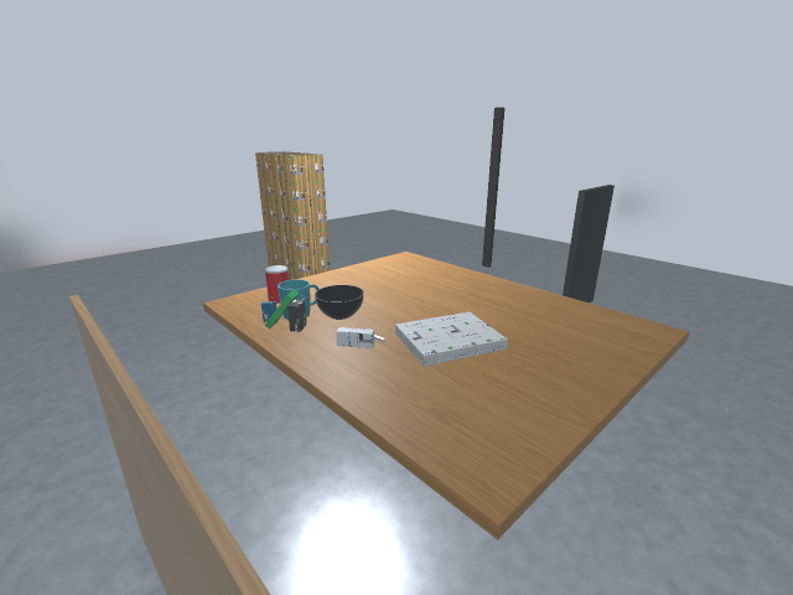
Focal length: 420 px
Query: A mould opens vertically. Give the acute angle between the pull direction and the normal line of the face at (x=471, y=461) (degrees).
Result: 0
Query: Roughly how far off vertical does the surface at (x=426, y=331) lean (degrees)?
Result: 90
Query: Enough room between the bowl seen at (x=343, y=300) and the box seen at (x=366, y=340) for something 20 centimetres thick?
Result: no
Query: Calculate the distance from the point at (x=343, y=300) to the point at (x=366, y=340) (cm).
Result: 29
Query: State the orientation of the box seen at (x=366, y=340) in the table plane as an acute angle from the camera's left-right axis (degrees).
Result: 9
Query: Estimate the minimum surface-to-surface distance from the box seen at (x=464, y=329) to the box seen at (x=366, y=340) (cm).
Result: 7
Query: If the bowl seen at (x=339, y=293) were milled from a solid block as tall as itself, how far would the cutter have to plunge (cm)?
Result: 7
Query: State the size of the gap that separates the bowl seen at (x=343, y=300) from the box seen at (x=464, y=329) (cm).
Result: 14
